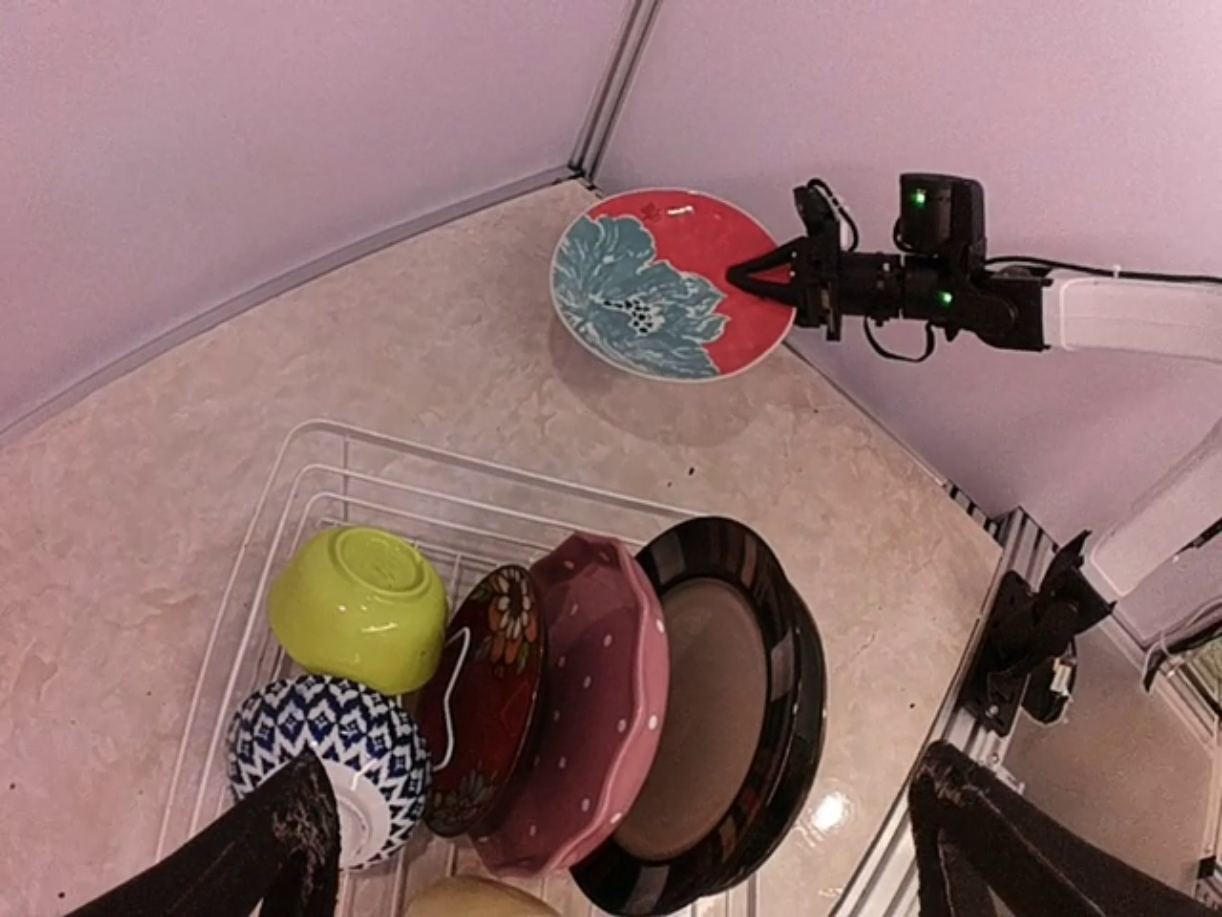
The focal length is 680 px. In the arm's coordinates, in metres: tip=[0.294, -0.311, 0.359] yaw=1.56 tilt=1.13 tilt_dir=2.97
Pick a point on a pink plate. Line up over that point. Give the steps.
Pink plate: pixel (608, 654)
Spot straight below the gripper: (441, 867)
Gap right in the image: about 0.056 m
Gap up in the image: about 0.096 m
Image right, in the arm's axes = (cos(yaw), sin(yaw)) = (cos(1.56), sin(1.56)) = (0.011, 1.000)
Image up, in the arm's axes = (-sin(yaw), cos(yaw)) = (-1.000, 0.011)
Move = gap right * image right + gap up * image up = 0.056 * (0.011, 1.000) + 0.096 * (-1.000, 0.011) = (-0.095, 0.057) m
Goal = tip + move = (0.294, -0.311) + (-0.095, 0.057) = (0.199, -0.254) m
Distance to move = sqrt((-0.095)^2 + 0.057^2) = 0.111 m
Lined up to begin with (within 0.02 m)? 0.111 >= 0.02, so no
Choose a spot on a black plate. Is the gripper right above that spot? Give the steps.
Black plate: pixel (701, 549)
Spot straight below the gripper: (441, 867)
Gap right in the image: about 0.114 m
Gap up in the image: about 0.165 m
Image right, in the arm's axes = (cos(yaw), sin(yaw)) = (cos(1.56), sin(1.56)) = (0.011, 1.000)
Image up, in the arm's axes = (-sin(yaw), cos(yaw)) = (-1.000, 0.011)
Move = gap right * image right + gap up * image up = 0.114 * (0.011, 1.000) + 0.165 * (-1.000, 0.011) = (-0.164, 0.116) m
Goal = tip + move = (0.294, -0.311) + (-0.164, 0.116) = (0.130, -0.195) m
Distance to move = sqrt((-0.164)^2 + 0.116^2) = 0.201 m
Lined up (within 0.02 m)? 0.201 >= 0.02, so no
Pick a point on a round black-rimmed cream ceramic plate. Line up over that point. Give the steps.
Round black-rimmed cream ceramic plate: pixel (736, 763)
Spot straight below the gripper: (441, 867)
Gap right in the image: about 0.112 m
Gap up in the image: about 0.042 m
Image right, in the arm's axes = (cos(yaw), sin(yaw)) = (cos(1.56), sin(1.56)) = (0.011, 1.000)
Image up, in the arm's axes = (-sin(yaw), cos(yaw)) = (-1.000, 0.011)
Move = gap right * image right + gap up * image up = 0.112 * (0.011, 1.000) + 0.042 * (-1.000, 0.011) = (-0.041, 0.112) m
Goal = tip + move = (0.294, -0.311) + (-0.041, 0.112) = (0.253, -0.199) m
Distance to move = sqrt((-0.041)^2 + 0.112^2) = 0.119 m
Lined up to begin with (within 0.02 m)? 0.119 >= 0.02, so no
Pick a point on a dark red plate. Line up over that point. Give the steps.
Dark red plate: pixel (478, 711)
Spot straight below the gripper: (441, 867)
Gap right in the image: about 0.006 m
Gap up in the image: about 0.079 m
Image right, in the arm's axes = (cos(yaw), sin(yaw)) = (cos(1.56), sin(1.56)) = (0.011, 1.000)
Image up, in the arm's axes = (-sin(yaw), cos(yaw)) = (-1.000, 0.011)
Move = gap right * image right + gap up * image up = 0.006 * (0.011, 1.000) + 0.079 * (-1.000, 0.011) = (-0.079, 0.007) m
Goal = tip + move = (0.294, -0.311) + (-0.079, 0.007) = (0.215, -0.304) m
Distance to move = sqrt((-0.079)^2 + 0.007^2) = 0.079 m
Lined up to begin with (within 0.02 m)? 0.079 >= 0.02, so no
